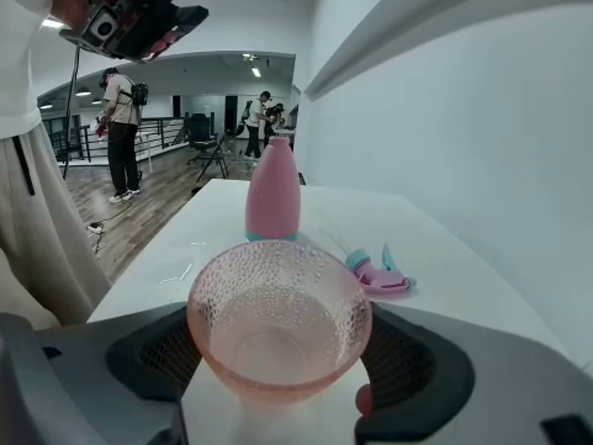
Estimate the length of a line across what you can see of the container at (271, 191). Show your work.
Real size ≈ 7.5 cm
Edge pixels: (248, 188), (300, 188)
Size in pixels = 300 − 248 = 52 px
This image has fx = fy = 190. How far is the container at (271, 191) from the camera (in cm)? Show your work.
Depth = focal length × real size ÷ size in pixels = 190 × 7.5 ÷ 52 = 27.4 cm
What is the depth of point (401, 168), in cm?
64.3
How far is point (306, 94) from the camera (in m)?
2.859
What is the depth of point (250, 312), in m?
0.089
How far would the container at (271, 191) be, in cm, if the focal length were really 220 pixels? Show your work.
Depth = focal length × real size ÷ size in pixels = 220 × 7.5 ÷ 52 = 31.7 cm
